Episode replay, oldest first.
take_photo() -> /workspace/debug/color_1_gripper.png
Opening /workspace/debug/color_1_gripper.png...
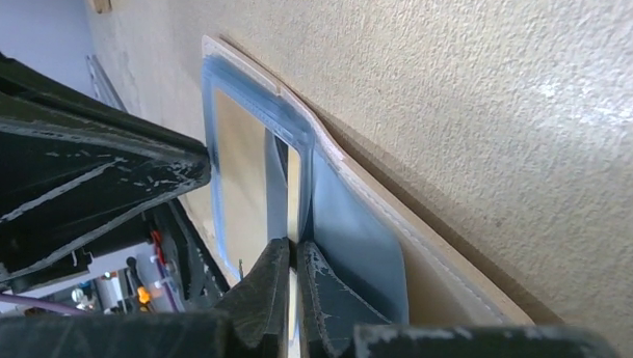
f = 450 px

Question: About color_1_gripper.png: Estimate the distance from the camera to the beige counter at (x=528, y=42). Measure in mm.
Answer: 70

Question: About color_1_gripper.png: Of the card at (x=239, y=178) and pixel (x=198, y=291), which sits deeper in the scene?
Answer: pixel (x=198, y=291)

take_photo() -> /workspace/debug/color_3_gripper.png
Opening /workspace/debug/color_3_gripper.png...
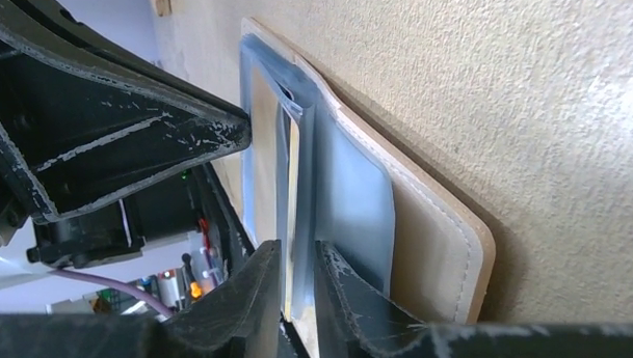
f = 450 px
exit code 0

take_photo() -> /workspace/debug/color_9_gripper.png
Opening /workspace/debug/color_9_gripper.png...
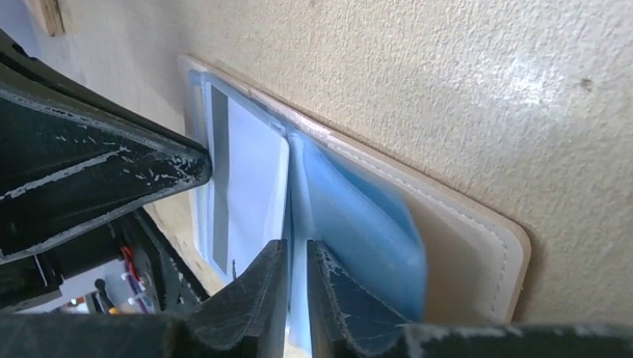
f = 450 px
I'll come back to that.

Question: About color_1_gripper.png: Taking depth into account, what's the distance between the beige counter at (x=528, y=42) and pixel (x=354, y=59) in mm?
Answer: 46

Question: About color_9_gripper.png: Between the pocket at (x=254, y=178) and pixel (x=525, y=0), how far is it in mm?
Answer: 107

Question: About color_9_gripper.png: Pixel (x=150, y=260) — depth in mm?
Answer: 353

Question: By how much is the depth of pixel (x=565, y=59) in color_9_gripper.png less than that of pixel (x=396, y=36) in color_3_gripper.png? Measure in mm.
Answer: 29

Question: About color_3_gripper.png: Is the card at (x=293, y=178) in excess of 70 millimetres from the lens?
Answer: yes

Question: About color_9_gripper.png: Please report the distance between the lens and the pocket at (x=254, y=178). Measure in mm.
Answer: 160

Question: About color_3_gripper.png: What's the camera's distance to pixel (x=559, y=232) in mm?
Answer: 73

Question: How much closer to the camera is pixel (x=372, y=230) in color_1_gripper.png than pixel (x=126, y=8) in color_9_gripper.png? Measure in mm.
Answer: 117

